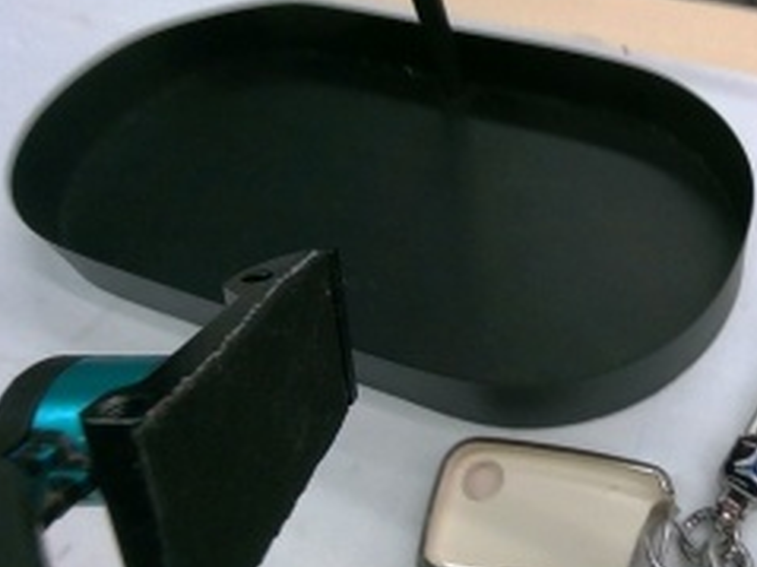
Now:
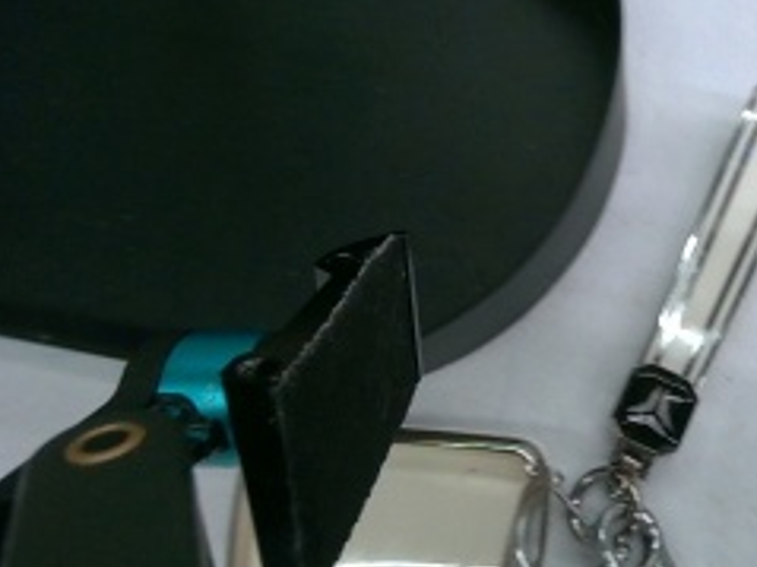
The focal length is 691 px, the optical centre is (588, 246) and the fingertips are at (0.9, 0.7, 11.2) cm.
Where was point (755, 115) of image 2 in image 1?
out of view
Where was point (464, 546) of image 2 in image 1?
[602, 540]
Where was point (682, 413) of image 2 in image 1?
out of view
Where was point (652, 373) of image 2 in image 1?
[753, 443]
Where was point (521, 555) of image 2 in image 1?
[648, 549]
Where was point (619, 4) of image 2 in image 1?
[751, 186]
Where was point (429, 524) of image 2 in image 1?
[577, 521]
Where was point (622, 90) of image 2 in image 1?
[745, 246]
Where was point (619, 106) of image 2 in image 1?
[744, 251]
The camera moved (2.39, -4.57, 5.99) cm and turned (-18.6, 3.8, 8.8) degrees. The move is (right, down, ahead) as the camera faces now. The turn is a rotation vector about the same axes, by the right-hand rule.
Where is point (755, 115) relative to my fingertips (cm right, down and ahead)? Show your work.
Same point in image 1: out of view, so can't triangulate
Depth ≈ 16.3 cm
Right of the camera = (x − centre x) × depth / focal length = (755 − 588) × 16.3 / 691 = 3.9 cm
Down from the camera = (y − centre y) × depth / focal length = (115 − 246) × 16.3 / 691 = -3.1 cm
Offset = (right, down, depth) − fingertips = (3.9, -3.1, 16.3) − (0.9, 0.7, 11.2) = (3.0, -3.8, 5.1) cm
Between the fingers? no
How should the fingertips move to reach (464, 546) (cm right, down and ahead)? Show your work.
Same point in image 1: (602, 540)
Lens distortion: small
Without the rotation = (602, 540) rotated by (18.6, -3.8, -8.8) degrees = (582, 299)
Parallax in y = 299 − 546 = -247 px
Pixels from centre = 299 − 246 = 53 px
Depth = (focal length × move down − pixels from centre × move ahead) / parallax = (691 × (-4.57) − 53 × 5.99) / (-247) = (-3157.87 − 317.47) / (-247) = -3475.34 / (-247) = 14.1 cm
Right of the camera = (x − centre x) × depth / focal length = (464 − 588) × 14.1 / 691 = -2.5 cm
Down from the camera = (y − centre y) × depth / focal length = (546 − 246) × 14.1 / 691 = 6.1 cm
Offset = (right, down, depth) − fingertips = (-2.5, 6.1, 14.1) − (0.9, 0.7, 11.2) = (-3.4, 5.4, 2.9) cm
Between the fingers? no
